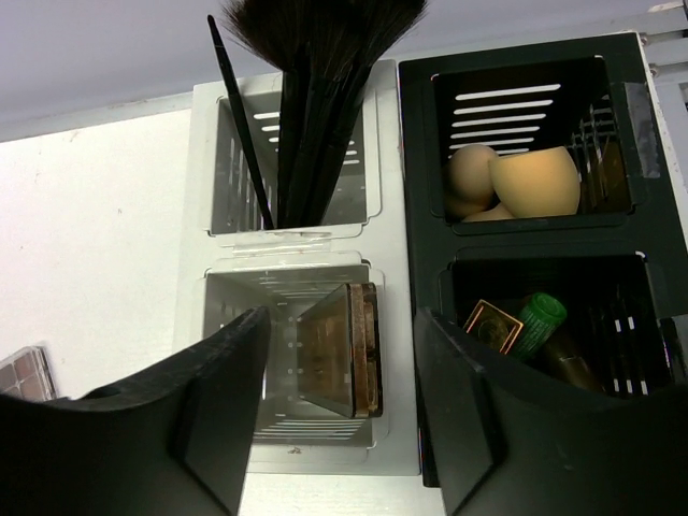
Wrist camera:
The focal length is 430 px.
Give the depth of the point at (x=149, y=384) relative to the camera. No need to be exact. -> 3 inches
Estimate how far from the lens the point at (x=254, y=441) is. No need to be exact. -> 7 inches
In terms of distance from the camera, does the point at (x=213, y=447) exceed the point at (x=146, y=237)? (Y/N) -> N
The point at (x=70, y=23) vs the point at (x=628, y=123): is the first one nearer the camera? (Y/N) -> N
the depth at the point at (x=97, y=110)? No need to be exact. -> 16 inches
